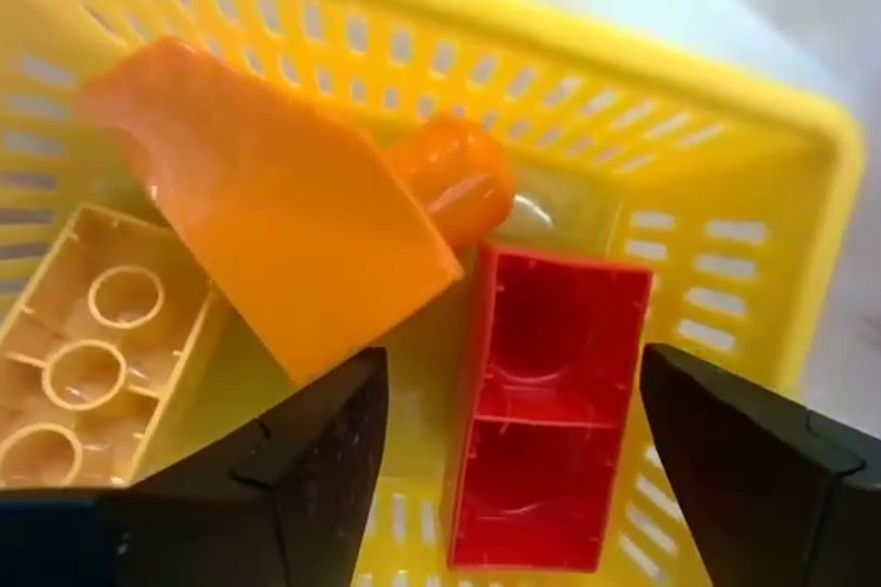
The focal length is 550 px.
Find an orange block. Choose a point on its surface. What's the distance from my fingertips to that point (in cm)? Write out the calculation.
Where the fingertips would meet: at (528, 376), depth ≈ 10.9 cm
Orange block: at (306, 229), depth ≈ 9.8 cm
Ahead = object depth - fingertip depth = 9.8 - 10.9 = -1.1 cm
Right of the fingertips ≈ -4.1 cm
Down from the fingertips ≈ -2.8 cm
Distance = √(ahead² + right² + down²) = √((-1.1)² + (-4.1)² + (-2.8)²) = 5.1 cm
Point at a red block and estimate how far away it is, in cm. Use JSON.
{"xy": [558, 309], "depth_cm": 11.3}
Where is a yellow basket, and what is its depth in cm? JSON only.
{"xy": [688, 164], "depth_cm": 11.7}
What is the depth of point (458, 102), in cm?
11.1
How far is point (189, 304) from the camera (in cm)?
11.1
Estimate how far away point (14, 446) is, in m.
0.095
